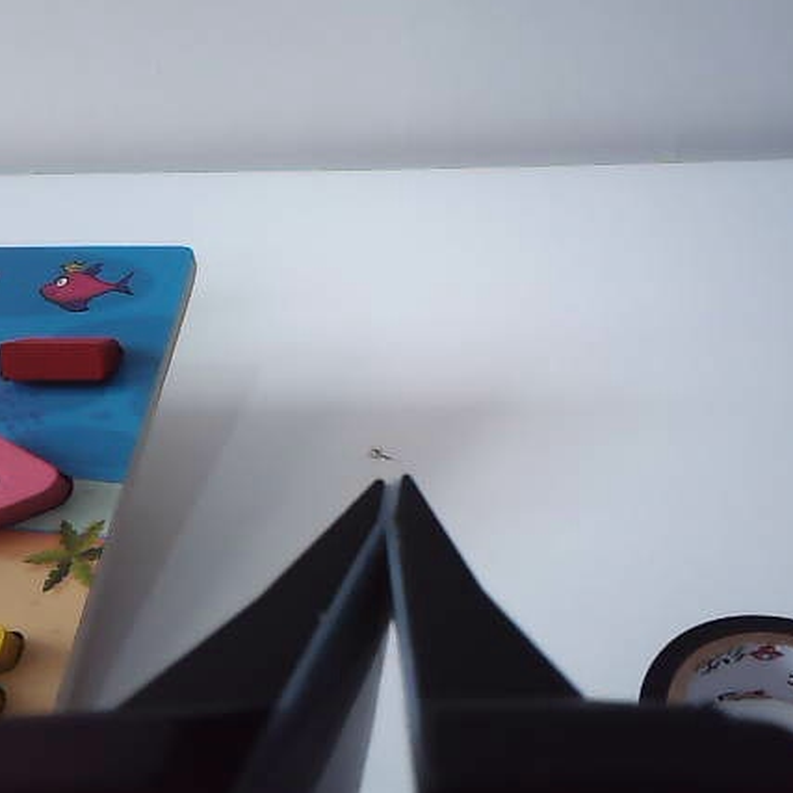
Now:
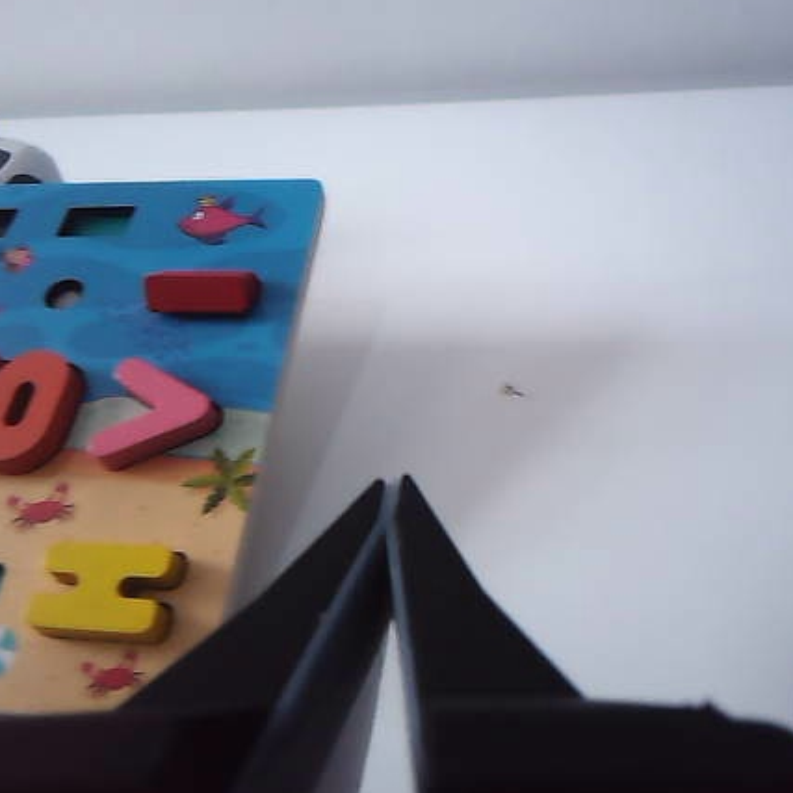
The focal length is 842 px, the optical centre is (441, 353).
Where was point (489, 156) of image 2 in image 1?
[372, 226]
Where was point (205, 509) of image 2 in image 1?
[46, 586]
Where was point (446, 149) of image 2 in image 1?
[331, 218]
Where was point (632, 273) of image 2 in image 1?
[501, 340]
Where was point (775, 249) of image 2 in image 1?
[634, 317]
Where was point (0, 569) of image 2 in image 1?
out of view
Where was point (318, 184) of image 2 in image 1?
[189, 251]
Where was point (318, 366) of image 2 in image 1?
[186, 434]
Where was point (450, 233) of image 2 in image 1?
[329, 300]
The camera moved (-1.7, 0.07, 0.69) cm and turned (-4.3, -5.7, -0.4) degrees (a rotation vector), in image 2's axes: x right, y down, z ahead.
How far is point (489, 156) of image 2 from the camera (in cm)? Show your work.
Match in image 1: (372, 226)
Lens distortion: small
Without the rotation = (372, 226) rotated by (4.3, 5.7, 0.4) degrees = (457, 161)
Shift in x = 457 − 489 = -32 px
Pixels from centre = 457 − 441 = 16 px
Depth = (focal length × move right − pixels from centre × move ahead) / shift = (842 × (-1.7) − 16 × 0.69) / (-32) = (-1431.4 − 11.04) / (-32) = -1442.44 / (-32) = 45.1 cm
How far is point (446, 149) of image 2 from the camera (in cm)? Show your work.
Match in image 1: (331, 218)
Lens distortion: small
Without the rotation = (331, 218) rotated by (4.3, 5.7, 0.4) degrees = (416, 153)
Shift in x = 416 − 446 = -30 px
Pixels from centre = 416 − 441 = -25 px
Depth = (focal length × move right − pixels from centre × move ahead) / shift = (842 × (-1.7) − (-25) × 0.69) / (-30) = (-1431.4 − (-17.25)) / (-30) = -1414.15 / (-30) = 47.1 cm
